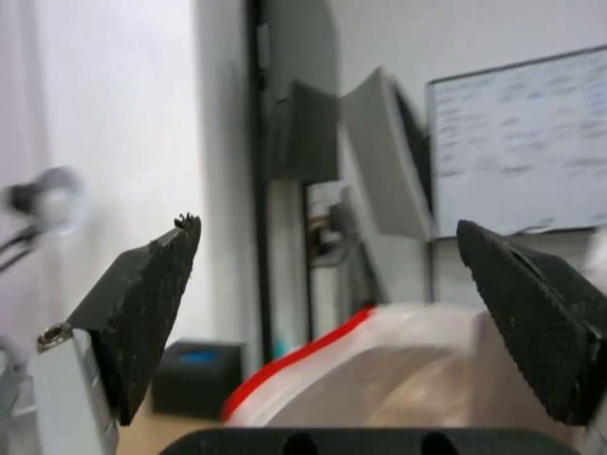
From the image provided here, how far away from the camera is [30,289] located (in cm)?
95.7

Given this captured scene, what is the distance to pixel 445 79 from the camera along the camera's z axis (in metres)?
2.484

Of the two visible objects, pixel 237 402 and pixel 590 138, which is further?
pixel 590 138

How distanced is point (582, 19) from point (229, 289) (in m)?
3.016

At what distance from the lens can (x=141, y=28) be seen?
79.6cm

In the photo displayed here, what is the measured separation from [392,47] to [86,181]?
2545 mm

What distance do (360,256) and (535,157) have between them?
4.916ft

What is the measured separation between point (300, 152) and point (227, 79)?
31.3cm

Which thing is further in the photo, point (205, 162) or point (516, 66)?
point (516, 66)

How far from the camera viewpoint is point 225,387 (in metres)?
0.695

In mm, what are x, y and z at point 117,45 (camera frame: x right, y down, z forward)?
(-512, -372, 819)

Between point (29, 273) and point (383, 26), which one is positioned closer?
point (29, 273)

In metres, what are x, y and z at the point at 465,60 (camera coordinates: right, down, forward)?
(1.323, -1.050, 2.549)

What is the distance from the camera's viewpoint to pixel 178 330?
2.820 ft

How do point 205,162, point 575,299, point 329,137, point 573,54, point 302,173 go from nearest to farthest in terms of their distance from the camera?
point 575,299, point 205,162, point 302,173, point 329,137, point 573,54

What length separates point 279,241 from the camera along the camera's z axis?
42.47 inches

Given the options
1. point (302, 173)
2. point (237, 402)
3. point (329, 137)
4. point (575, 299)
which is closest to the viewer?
point (575, 299)

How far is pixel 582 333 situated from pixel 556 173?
2958 millimetres

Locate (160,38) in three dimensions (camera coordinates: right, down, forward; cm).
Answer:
(-37.7, -36.8, 78.3)

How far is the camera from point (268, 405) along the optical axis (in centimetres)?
22.9

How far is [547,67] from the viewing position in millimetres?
2308

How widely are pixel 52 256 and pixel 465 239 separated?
117.5 cm

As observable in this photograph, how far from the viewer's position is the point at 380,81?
1.464 meters
